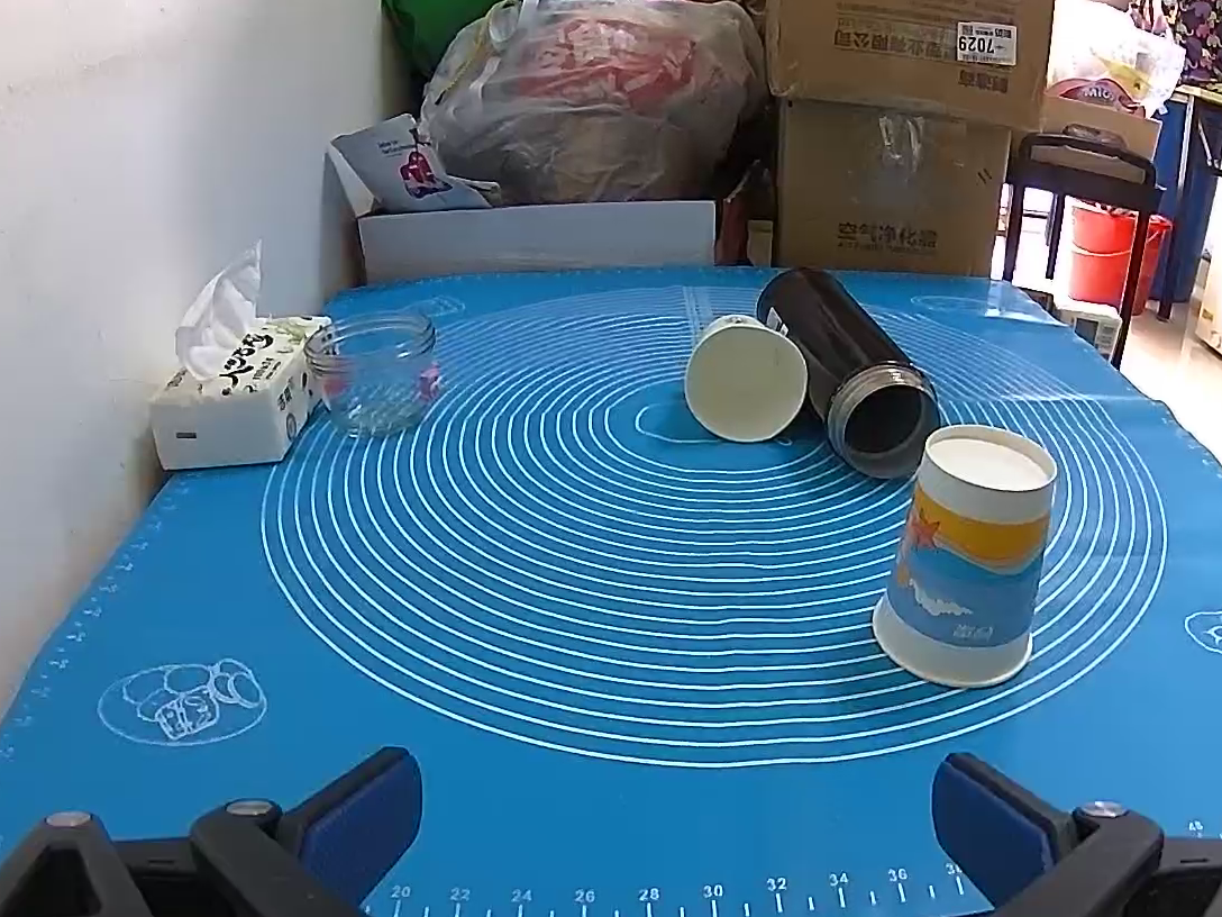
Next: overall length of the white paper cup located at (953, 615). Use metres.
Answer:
0.10 metres
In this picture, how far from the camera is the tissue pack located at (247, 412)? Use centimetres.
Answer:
43 centimetres
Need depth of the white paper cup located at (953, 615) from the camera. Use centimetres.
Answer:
30 centimetres
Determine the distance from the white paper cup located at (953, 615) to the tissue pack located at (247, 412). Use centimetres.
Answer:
39 centimetres
